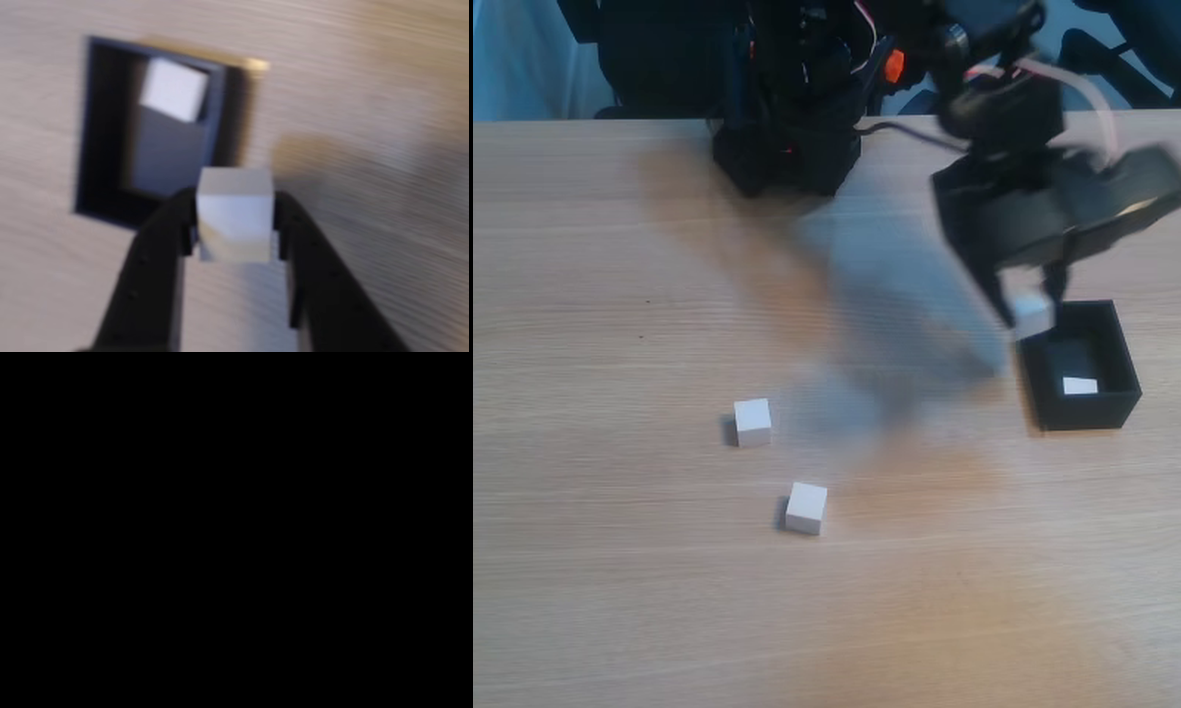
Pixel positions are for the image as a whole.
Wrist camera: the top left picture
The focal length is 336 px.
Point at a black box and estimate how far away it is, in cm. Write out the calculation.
Pixel: (110, 132)
Edges: (84, 127), (233, 152)
Span in the image = √((233 − 84)² + (152 − 127)²) = 151 px
Actual span ≈ 7.0 cm
Depth = focal length × actual span / span in the image = 336 × 7.0 / 151 = 15.6 cm
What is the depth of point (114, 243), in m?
0.180
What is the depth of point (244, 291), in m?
0.180
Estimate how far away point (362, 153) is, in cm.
14.7
